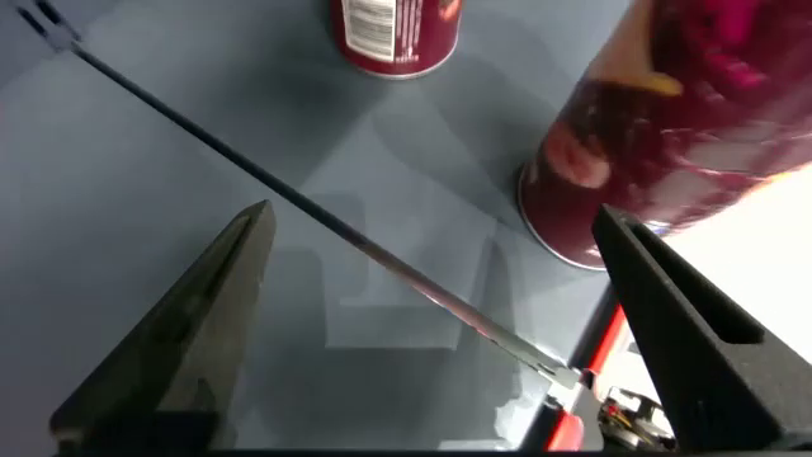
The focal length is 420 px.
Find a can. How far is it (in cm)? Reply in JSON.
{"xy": [396, 33], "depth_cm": 18.6}
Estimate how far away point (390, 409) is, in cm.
16.1
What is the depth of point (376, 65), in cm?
20.8
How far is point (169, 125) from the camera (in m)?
0.205
